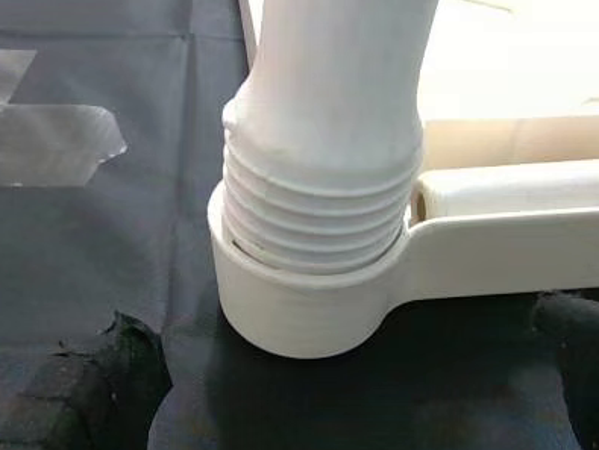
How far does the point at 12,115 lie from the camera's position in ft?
0.95

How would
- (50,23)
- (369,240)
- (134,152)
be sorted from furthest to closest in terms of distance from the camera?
(50,23) > (134,152) > (369,240)

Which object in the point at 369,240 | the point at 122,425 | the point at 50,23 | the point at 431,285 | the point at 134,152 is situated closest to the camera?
the point at 122,425

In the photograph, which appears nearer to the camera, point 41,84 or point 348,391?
point 348,391

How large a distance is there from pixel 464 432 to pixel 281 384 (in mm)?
57

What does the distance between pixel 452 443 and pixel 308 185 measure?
0.294ft

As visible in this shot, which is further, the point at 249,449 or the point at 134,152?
the point at 134,152

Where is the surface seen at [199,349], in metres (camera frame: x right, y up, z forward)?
(-0.032, -0.041, 0.198)

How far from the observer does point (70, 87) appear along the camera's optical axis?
0.31 meters

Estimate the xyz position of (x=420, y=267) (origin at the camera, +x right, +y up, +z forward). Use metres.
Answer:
(0.038, -0.014, 0.191)

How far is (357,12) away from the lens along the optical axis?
121 millimetres

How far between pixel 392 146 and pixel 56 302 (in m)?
0.13

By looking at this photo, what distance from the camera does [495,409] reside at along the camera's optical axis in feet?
0.60

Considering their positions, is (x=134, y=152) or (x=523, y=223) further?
(x=134, y=152)

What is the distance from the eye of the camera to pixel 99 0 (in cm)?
38.7

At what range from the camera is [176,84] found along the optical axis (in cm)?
32.0

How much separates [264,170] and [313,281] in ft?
0.11

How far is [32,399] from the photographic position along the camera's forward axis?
7.3 cm

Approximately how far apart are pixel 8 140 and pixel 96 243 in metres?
0.08

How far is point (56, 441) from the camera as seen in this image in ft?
0.22

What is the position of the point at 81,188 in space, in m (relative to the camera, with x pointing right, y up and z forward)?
(-0.088, 0.014, 0.255)

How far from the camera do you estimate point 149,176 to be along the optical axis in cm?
26.3

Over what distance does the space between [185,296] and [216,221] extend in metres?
0.05
